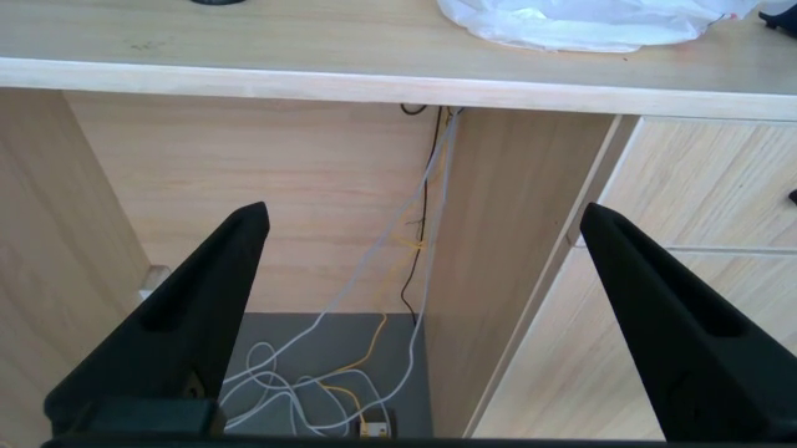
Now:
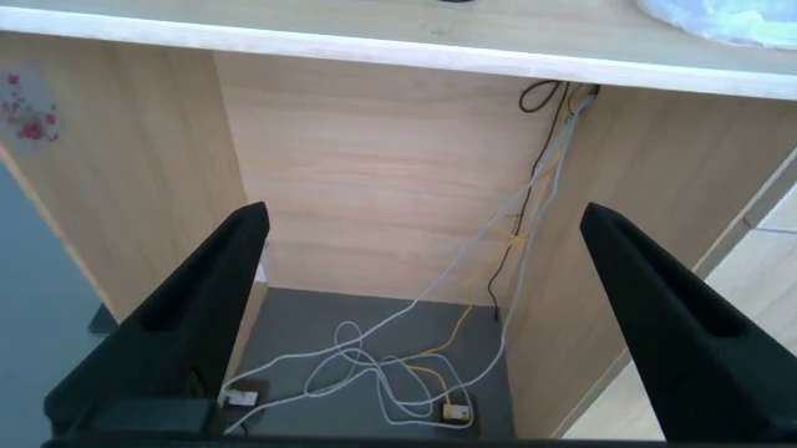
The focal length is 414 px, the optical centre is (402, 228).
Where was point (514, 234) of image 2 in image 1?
[419, 240]
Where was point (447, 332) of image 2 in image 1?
[366, 345]
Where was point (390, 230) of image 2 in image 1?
[292, 245]
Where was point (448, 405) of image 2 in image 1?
[364, 423]
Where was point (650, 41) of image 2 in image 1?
[395, 49]
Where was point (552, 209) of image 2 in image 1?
[448, 215]
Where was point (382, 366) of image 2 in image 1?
[296, 388]
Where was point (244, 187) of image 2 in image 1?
[123, 209]
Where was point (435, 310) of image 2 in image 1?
[353, 322]
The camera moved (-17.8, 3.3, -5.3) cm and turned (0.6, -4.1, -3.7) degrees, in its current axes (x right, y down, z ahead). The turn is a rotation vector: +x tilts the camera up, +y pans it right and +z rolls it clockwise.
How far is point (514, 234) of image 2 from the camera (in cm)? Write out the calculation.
In image 1: (419, 240)
Lens distortion: small
With the camera's turn undone = (419, 240) rotated by (-0.6, 4.1, 3.7) degrees = (448, 246)
Shift in x = 448 − 514 = -66 px
Pixels from centre = 448 − 402 = 46 px
Depth = (focal length × move right − pixels from centre × move ahead) ÷ shift = (414 × (-17.8) − 46 × (-5.3)) ÷ (-66) = (-7369.2 − (-243.8)) ÷ (-66) = -7125.4 ÷ (-66) = 108.0 cm
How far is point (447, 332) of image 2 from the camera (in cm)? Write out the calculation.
In image 1: (366, 345)
Lens distortion: small
With the camera's turn undone = (366, 345) rotated by (-0.6, 4.1, 3.7) degrees = (388, 348)
Shift in x = 388 − 447 = -59 px
Pixels from centre = 388 − 402 = -14 px
Depth = (focal length × move right − pixels from centre × move ahead) ÷ shift = (414 × (-17.8) − (-14) × (-5.3)) ÷ (-59) = (-7369.2 − 74.2) ÷ (-59) = -7443.4 ÷ (-59) = 126.2 cm
